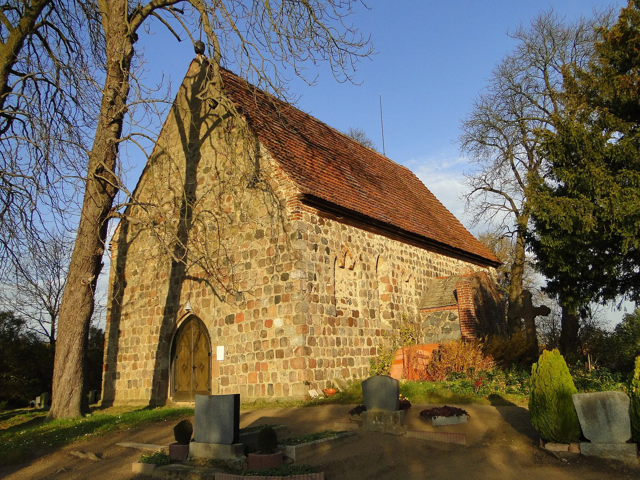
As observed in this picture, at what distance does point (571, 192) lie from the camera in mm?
11148

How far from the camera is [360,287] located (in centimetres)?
1405

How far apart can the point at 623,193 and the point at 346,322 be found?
22.4ft

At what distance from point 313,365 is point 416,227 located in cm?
694

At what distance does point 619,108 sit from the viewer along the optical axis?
11.2 meters

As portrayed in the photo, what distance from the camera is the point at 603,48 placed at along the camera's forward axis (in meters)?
11.5

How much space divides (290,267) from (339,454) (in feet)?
18.3

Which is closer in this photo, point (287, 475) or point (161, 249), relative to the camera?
point (287, 475)

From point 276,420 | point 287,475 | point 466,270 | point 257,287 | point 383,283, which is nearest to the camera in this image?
point 287,475

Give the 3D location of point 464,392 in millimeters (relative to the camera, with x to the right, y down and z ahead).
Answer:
(3048, 3219, 10781)

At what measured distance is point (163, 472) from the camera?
681 centimetres

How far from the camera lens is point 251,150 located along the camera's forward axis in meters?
12.9

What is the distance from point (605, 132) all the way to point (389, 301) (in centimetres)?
706

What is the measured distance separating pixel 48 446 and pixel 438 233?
13.8 m

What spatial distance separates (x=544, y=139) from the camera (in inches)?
461

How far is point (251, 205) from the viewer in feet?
43.6

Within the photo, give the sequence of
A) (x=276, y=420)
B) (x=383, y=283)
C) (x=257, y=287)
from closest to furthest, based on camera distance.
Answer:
(x=276, y=420) → (x=257, y=287) → (x=383, y=283)

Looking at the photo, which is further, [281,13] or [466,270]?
[466,270]

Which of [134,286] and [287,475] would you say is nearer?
[287,475]

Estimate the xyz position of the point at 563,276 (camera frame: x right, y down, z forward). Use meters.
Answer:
(5.73, 0.85, 12.07)

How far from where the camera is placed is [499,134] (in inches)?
958

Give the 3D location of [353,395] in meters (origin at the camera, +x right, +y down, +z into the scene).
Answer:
(0.75, 3.52, 11.62)

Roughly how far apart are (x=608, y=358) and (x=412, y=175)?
12122 millimetres
